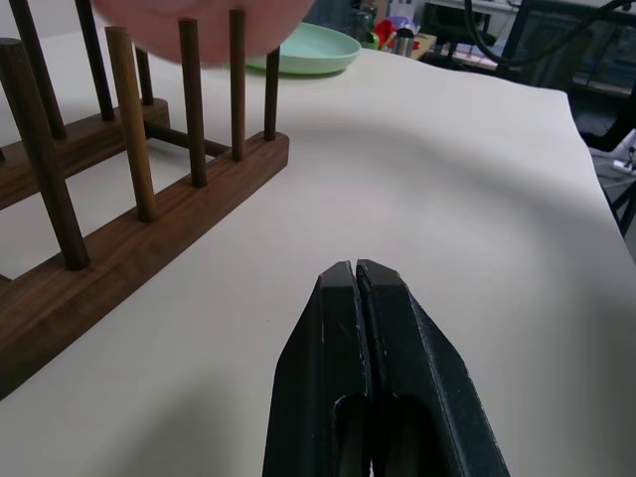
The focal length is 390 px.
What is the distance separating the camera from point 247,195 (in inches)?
9.13

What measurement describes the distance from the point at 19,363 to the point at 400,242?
17.3cm

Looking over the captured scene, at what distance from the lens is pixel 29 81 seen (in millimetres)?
104

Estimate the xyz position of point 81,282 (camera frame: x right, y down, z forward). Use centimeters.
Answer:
(-8.4, 1.5, 13.9)

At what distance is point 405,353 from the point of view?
6.4 centimetres

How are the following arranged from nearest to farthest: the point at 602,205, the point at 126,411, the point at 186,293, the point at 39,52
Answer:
the point at 126,411, the point at 186,293, the point at 39,52, the point at 602,205

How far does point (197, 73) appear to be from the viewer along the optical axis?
0.561ft

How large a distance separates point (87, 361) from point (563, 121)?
524 mm

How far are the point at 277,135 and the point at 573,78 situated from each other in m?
1.169

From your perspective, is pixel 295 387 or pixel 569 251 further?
pixel 569 251

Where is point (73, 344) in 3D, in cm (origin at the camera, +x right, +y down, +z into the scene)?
(-8.8, 3.8, 14.0)

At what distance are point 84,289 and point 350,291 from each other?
0.107 metres

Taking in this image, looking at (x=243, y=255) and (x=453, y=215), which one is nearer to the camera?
(x=243, y=255)

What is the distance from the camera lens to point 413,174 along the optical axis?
0.288 m

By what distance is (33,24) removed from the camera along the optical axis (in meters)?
0.194

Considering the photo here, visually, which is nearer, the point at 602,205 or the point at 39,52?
the point at 39,52

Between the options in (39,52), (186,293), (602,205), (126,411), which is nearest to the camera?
(126,411)

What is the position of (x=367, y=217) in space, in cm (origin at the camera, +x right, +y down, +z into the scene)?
(2.9, -1.4, 23.3)

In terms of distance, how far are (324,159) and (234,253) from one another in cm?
12.4

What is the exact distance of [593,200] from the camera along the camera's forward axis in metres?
0.300

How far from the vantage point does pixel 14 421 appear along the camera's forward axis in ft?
0.382

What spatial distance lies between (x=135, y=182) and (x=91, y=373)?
0.074 metres

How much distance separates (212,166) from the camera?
0.222 metres
